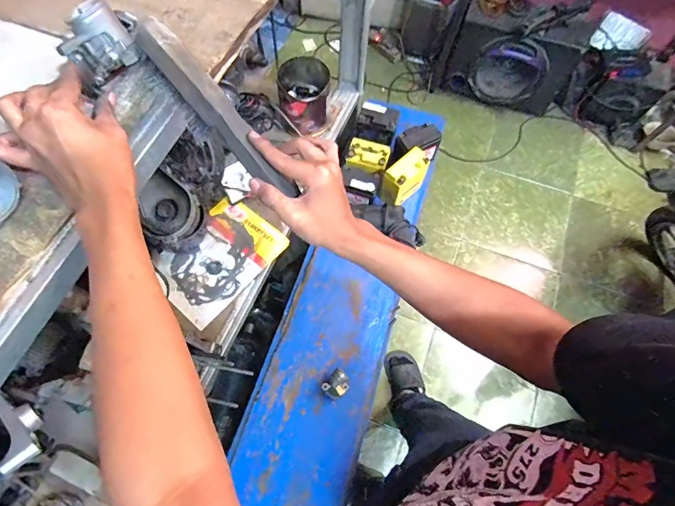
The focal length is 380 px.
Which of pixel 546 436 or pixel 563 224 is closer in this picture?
pixel 546 436

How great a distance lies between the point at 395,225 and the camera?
986 millimetres

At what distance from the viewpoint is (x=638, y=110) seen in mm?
1679

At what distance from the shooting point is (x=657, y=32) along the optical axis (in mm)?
1701

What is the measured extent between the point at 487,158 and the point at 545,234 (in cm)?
40.5

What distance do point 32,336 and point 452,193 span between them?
1548mm

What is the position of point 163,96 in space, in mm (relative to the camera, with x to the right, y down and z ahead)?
(-189, -167, 411)

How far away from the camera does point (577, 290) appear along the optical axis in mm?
1437

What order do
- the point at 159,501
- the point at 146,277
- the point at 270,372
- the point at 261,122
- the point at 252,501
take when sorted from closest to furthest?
the point at 159,501, the point at 146,277, the point at 252,501, the point at 270,372, the point at 261,122

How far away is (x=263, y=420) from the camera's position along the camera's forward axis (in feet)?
2.724

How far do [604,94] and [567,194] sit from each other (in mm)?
445

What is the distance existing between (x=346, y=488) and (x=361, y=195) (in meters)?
0.696

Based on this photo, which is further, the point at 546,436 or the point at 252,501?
the point at 252,501

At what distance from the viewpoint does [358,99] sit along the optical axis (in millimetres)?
1234

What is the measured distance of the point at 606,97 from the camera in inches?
66.70

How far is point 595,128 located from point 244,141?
1.909 meters

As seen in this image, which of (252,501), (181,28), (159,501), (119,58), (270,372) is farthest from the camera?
(270,372)

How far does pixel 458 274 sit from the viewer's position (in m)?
0.416

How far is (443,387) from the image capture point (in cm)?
134.5

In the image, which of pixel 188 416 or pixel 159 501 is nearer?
pixel 159 501

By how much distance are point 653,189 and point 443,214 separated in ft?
2.749

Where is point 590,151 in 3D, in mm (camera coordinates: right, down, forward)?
(1081, -431, 1724)

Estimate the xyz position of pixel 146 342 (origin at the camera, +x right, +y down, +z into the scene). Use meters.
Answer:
(-0.151, 0.072, 0.289)
